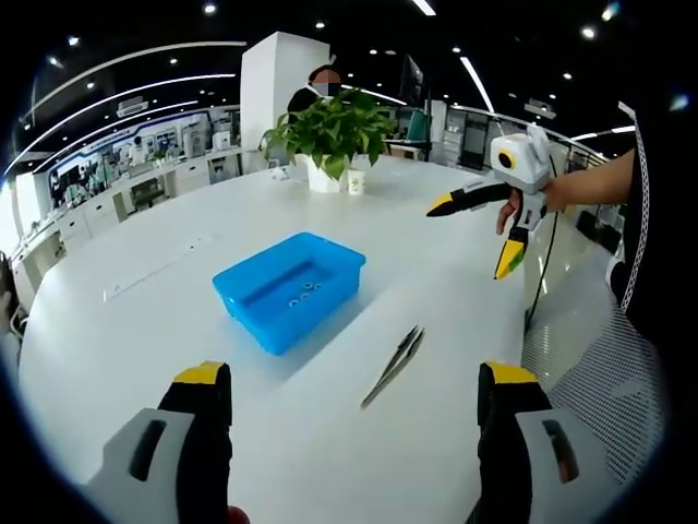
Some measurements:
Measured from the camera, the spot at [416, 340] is 251 mm away.
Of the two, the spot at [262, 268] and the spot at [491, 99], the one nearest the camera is the spot at [262, 268].
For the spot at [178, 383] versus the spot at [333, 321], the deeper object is the spot at [333, 321].
